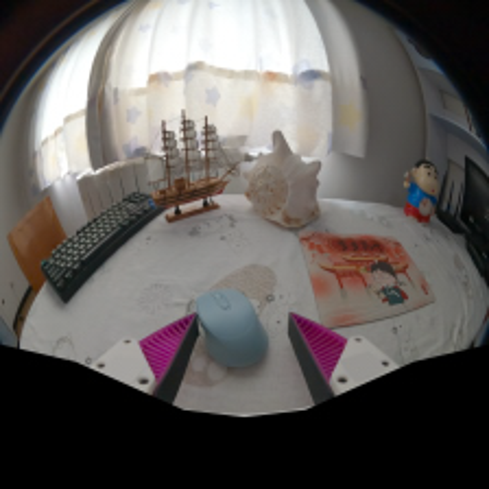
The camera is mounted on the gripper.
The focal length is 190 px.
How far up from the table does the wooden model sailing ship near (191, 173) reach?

Its top is 7.6 inches up.

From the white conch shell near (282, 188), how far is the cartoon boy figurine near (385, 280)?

Roughly 10.2 inches in a straight line.

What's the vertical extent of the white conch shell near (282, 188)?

It's 5.9 inches tall.

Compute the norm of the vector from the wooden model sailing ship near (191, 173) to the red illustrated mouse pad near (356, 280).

14.7 inches

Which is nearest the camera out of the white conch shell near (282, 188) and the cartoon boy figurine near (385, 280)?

Going with the cartoon boy figurine.

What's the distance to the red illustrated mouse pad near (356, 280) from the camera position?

10.0 inches, roughly.

